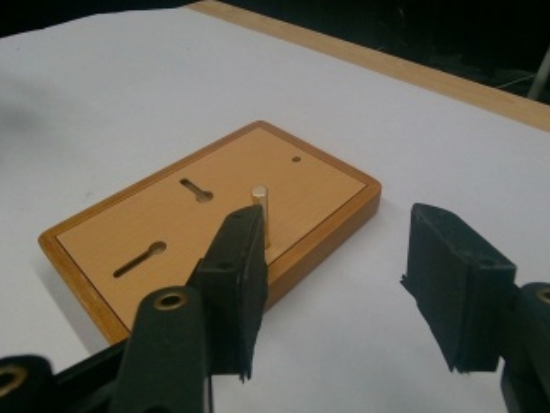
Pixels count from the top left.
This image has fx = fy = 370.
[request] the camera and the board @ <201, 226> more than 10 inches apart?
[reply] No
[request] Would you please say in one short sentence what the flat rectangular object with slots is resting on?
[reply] It is resting on a white surface.
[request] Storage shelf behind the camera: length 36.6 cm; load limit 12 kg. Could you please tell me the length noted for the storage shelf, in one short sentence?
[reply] The storage shelf's noted length is 36.6 cm.
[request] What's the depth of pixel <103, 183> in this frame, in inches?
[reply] 11.2 inches from the camera.
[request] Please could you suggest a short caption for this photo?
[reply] Robot gripper near a slotted wooden board
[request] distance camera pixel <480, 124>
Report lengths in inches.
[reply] It's roughly 12.5 inches from the lens.
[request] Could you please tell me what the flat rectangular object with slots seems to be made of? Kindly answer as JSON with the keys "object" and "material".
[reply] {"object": "flat rectangular object with slots", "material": "wood"}
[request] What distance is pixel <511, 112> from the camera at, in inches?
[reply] Around 14.4 inches.
